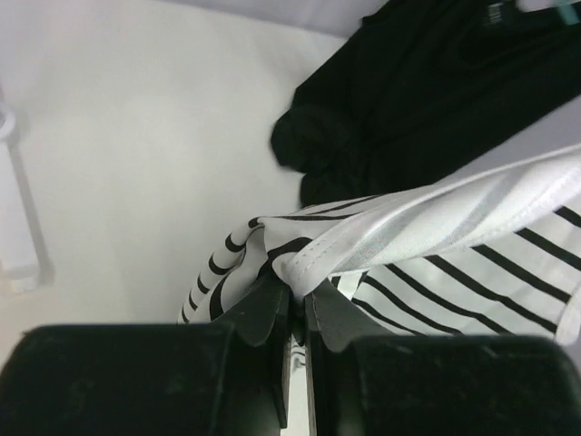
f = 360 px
what depth is the surface at x=315, y=341 at
(A) 11.9 centimetres
(B) 6.9 centimetres
(B) 6.9 centimetres
what depth is the surface at x=283, y=97 at
(A) 36.9 centimetres
(B) 65.0 centimetres
(B) 65.0 centimetres
what depth is the surface at x=198, y=160 at
(A) 24.1 centimetres
(B) 51.0 centimetres
(C) 107.9 centimetres
(B) 51.0 centimetres
what depth is the surface at x=225, y=17 at
(A) 91.6 centimetres
(B) 186.9 centimetres
(C) 130.8 centimetres
(D) 64.1 centimetres
(D) 64.1 centimetres
